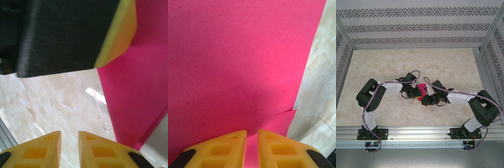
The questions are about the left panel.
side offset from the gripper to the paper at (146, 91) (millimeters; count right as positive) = +50
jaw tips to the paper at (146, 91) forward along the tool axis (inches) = 0.4
